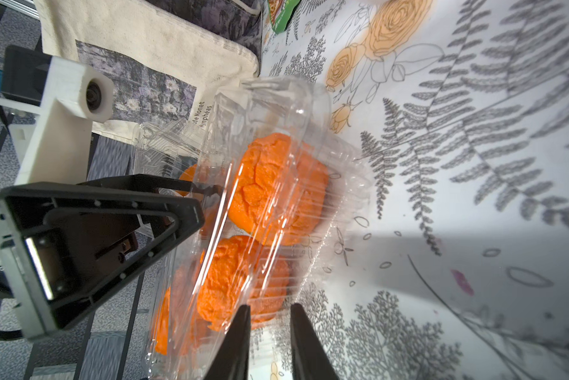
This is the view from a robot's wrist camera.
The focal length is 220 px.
| the cloth bag near column 168, row 62 fingertip range | 378 millimeters. |
